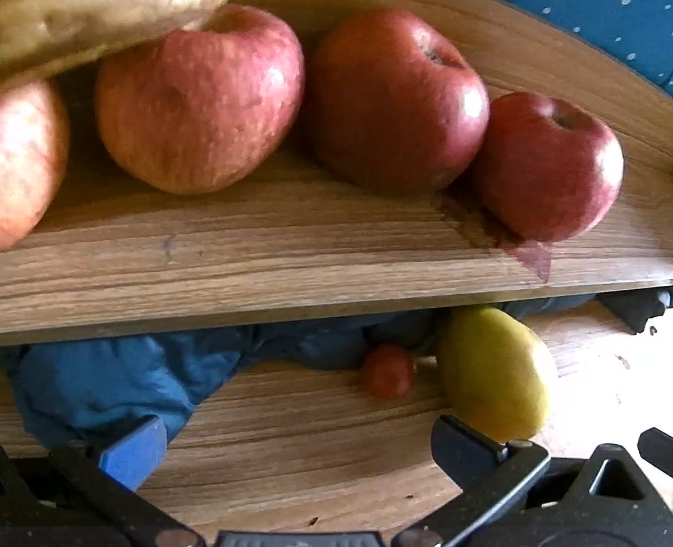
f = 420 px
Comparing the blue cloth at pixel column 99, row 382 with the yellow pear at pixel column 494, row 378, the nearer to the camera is the blue cloth.
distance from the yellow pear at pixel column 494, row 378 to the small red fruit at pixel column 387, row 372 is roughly 5 cm
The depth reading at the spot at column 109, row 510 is 6 cm.
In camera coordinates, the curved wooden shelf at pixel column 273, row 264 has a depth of 13 cm.
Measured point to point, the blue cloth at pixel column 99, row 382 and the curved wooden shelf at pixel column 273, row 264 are 7 cm apart.
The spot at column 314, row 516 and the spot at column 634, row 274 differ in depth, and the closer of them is the spot at column 314, row 516.
